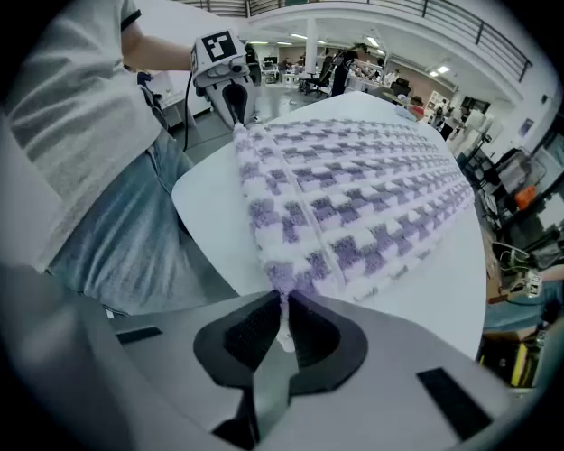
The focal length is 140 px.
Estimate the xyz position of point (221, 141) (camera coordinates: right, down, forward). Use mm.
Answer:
(-930, -1286, 1789)

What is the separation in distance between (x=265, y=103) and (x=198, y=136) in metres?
1.94

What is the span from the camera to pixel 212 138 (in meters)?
1.86

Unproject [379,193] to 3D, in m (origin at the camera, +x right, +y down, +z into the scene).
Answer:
(0.130, -0.043, 0.155)

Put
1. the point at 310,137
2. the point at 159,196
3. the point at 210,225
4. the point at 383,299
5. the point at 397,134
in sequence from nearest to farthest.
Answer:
the point at 383,299 → the point at 210,225 → the point at 159,196 → the point at 310,137 → the point at 397,134

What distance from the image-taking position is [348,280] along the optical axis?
0.12 metres

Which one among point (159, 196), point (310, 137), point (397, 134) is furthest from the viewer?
point (397, 134)

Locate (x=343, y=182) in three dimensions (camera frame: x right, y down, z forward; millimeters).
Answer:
(81, -57, 166)

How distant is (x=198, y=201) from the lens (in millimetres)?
159

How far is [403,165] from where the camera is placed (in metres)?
0.17

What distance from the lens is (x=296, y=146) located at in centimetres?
19.5

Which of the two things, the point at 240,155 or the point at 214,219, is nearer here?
the point at 214,219

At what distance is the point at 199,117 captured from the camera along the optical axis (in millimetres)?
2462

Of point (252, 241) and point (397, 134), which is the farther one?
point (397, 134)

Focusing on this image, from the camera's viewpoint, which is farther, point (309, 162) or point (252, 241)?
point (309, 162)

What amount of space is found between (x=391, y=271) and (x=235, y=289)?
16.4 centimetres

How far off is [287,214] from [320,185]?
59 mm

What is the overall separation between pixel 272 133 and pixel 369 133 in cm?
21.7

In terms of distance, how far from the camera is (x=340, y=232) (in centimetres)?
14.2

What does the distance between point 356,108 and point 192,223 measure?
554mm

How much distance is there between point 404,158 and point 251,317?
0.34m

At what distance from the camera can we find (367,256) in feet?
0.43

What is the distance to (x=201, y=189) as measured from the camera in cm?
16.9
